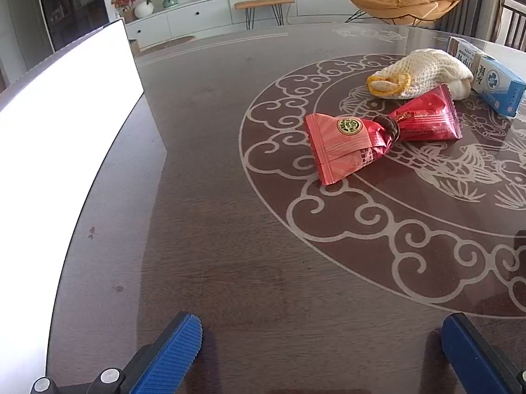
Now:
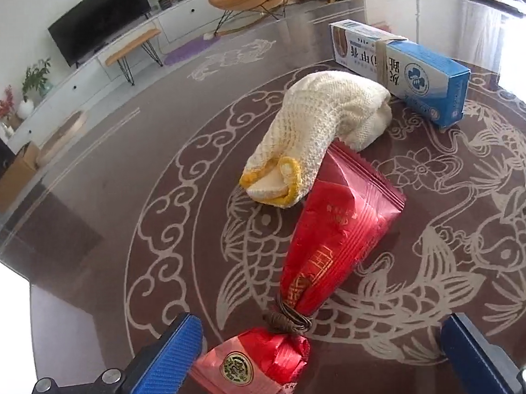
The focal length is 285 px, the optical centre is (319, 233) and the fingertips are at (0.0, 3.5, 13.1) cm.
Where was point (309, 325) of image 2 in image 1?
[396, 137]
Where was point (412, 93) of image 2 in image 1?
[487, 90]
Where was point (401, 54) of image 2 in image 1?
[488, 63]
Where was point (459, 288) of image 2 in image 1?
[483, 175]
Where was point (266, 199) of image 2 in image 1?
[381, 91]
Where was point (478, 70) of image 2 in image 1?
out of view
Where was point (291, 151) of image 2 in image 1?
[408, 72]
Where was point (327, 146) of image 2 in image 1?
[429, 79]
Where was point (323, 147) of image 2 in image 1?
[427, 78]
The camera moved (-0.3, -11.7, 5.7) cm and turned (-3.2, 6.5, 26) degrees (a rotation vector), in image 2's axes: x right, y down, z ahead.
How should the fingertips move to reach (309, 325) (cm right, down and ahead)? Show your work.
Same point in image 1: (396, 137)
Lens distortion: small
Without the rotation = (396, 137) rotated by (3.2, -6.5, -26) degrees = (311, 104)
Shift in y = 104 − 325 = -221 px
Pixels from centre = 104 − 233 = -129 px
Depth = (focal length × move down − pixels from centre × move ahead) / shift = (285 × (-11.7) − (-129) × 5.7) / (-221) = (-3334.5 − (-735.3)) / (-221) = -2599.2 / (-221) = 11.8 cm
Right of the camera ≈ -0.4 cm
Down from the camera ≈ 4.0 cm
Offset = (right, down, depth) − fingertips = (-0.4, 4.0, 11.8) − (0.0, 3.5, 13.1) = (-0.4, 0.5, -1.3) cm
Would closing now pinch that exact spot? yes
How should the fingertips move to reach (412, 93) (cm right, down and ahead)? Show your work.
Same point in image 1: (487, 90)
Lens distortion: too large to triangulate
Depth ≈ 17.3 cm
Right of the camera ≈ 6.5 cm
Down from the camera ≈ -9.7 cm
Offset = (right, down, depth) − fingertips = (6.5, -9.7, 17.3) − (0.0, 3.5, 13.1) = (6.5, -13.2, 4.2) cm
Would closing now pinch that exact spot? no
